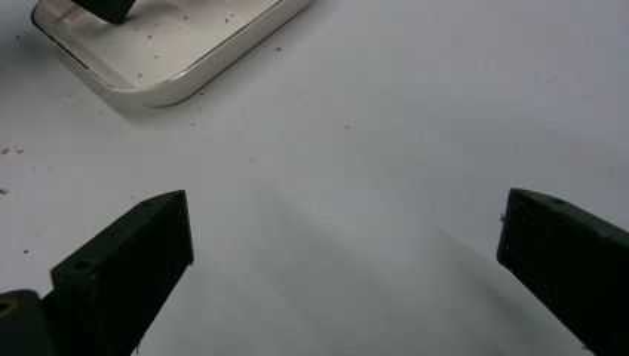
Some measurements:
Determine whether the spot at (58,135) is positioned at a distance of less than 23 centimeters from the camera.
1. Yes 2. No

1. Yes

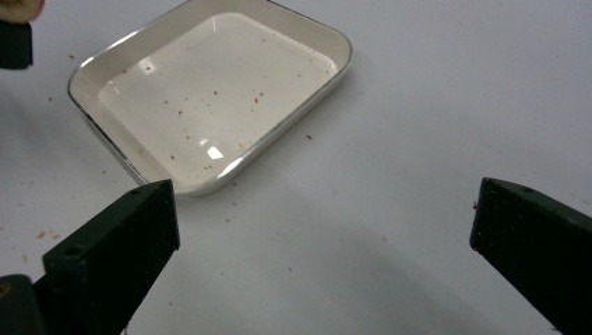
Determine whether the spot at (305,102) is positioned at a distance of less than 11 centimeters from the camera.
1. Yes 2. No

2. No

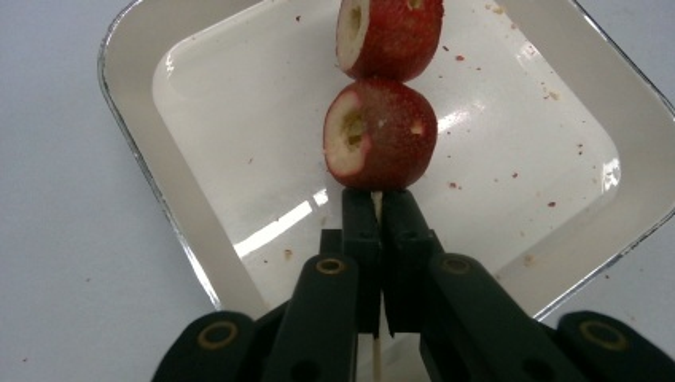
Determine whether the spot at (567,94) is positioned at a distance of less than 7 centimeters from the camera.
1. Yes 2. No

2. No

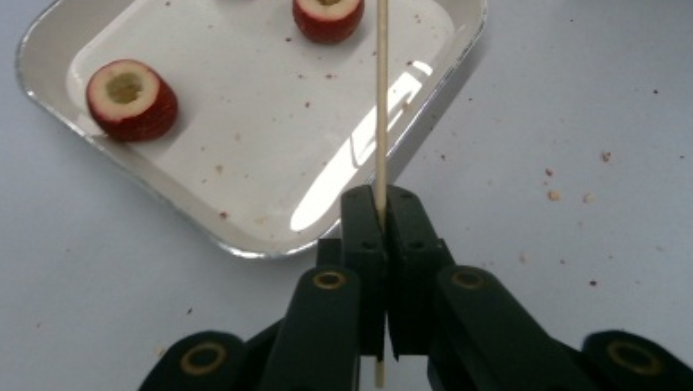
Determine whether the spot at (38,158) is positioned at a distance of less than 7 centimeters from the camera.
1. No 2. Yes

1. No

